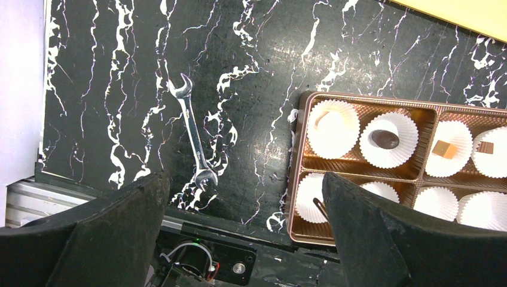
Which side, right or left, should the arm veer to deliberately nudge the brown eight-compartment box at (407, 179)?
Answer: right
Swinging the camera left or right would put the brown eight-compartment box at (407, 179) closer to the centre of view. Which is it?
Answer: right
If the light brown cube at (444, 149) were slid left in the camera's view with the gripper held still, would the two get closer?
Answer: yes
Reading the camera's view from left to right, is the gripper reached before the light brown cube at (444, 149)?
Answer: yes
